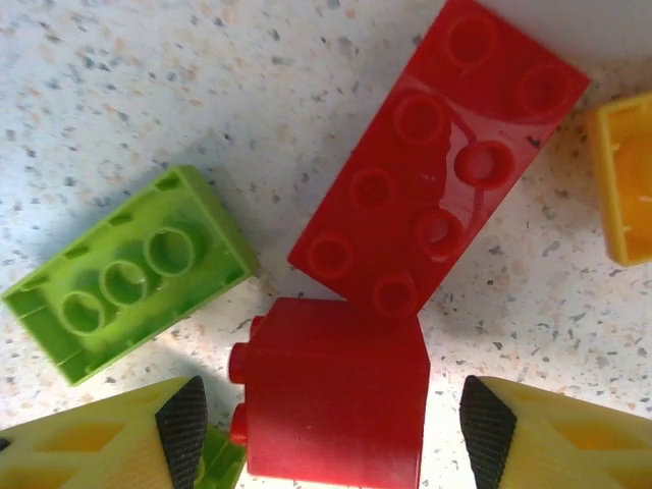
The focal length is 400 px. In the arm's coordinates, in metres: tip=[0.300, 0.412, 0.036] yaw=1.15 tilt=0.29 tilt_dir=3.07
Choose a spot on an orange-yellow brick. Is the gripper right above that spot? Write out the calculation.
Orange-yellow brick: pixel (627, 183)
Spot straight below the gripper: (333, 396)
Offset right in the picture ≈ 0.057 m
Offset up in the picture ≈ 0.049 m
Picture right, in the arm's axes = (cos(yaw), sin(yaw)) = (cos(1.15), sin(1.15)) = (0.408, 0.913)
Picture up, in the arm's axes = (-sin(yaw), cos(yaw)) = (-0.913, 0.408)
Move = offset right × picture right + offset up × picture up = 0.057 × (0.408, 0.913) + 0.049 × (-0.913, 0.408) = (-0.021, 0.072) m
Goal = tip + move = (0.300, 0.412) + (-0.021, 0.072) = (0.279, 0.484) m
Length of the move = √((-0.021)² + 0.072²) = 0.075 m
Lined up (within 0.02 m)? 0.075 ≥ 0.02, so no
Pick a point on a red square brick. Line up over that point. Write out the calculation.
Red square brick: pixel (336, 398)
Spot straight below the gripper: (333, 396)
Offset right in the picture ≈ 0.002 m
Offset up in the picture ≈ 0.006 m
Picture right, in the arm's axes = (cos(yaw), sin(yaw)) = (cos(1.15), sin(1.15)) = (0.408, 0.913)
Picture up, in the arm's axes = (-sin(yaw), cos(yaw)) = (-0.913, 0.408)
Move = offset right × picture right + offset up × picture up = 0.002 × (0.408, 0.913) + 0.006 × (-0.913, 0.408) = (-0.005, 0.004) m
Goal = tip + move = (0.300, 0.412) + (-0.005, 0.004) = (0.295, 0.416) m
Length of the move = √((-0.005)² + 0.004²) = 0.006 m
Lined up before the move (within 0.02 m)? 0.006 < 0.02, so yes
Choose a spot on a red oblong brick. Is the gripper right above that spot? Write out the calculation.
Red oblong brick: pixel (443, 153)
Spot straight below the gripper: (333, 396)
Offset right in the picture ≈ 0.023 m
Offset up in the picture ≈ 0.055 m
Picture right, in the arm's axes = (cos(yaw), sin(yaw)) = (cos(1.15), sin(1.15)) = (0.408, 0.913)
Picture up, in the arm's axes = (-sin(yaw), cos(yaw)) = (-0.913, 0.408)
Move = offset right × picture right + offset up × picture up = 0.023 × (0.408, 0.913) + 0.055 × (-0.913, 0.408) = (-0.041, 0.043) m
Goal = tip + move = (0.300, 0.412) + (-0.041, 0.043) = (0.259, 0.455) m
Length of the move = √((-0.041)² + 0.043²) = 0.059 m
Lined up (within 0.02 m)? 0.059 ≥ 0.02, so no
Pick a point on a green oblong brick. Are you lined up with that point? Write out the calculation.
Green oblong brick: pixel (127, 269)
Spot straight below the gripper: (333, 396)
Offset right in the picture ≈ -0.056 m
Offset up in the picture ≈ 0.027 m
Picture right, in the arm's axes = (cos(yaw), sin(yaw)) = (cos(1.15), sin(1.15)) = (0.408, 0.913)
Picture up, in the arm's axes = (-sin(yaw), cos(yaw)) = (-0.913, 0.408)
Move = offset right × picture right + offset up × picture up = -0.056 × (0.408, 0.913) + 0.027 × (-0.913, 0.408) = (-0.047, -0.040) m
Goal = tip + move = (0.300, 0.412) + (-0.047, -0.040) = (0.253, 0.372) m
Length of the move = √((-0.047)² + (-0.040)²) = 0.062 m
Lined up (within 0.02 m)? 0.062 ≥ 0.02, so no
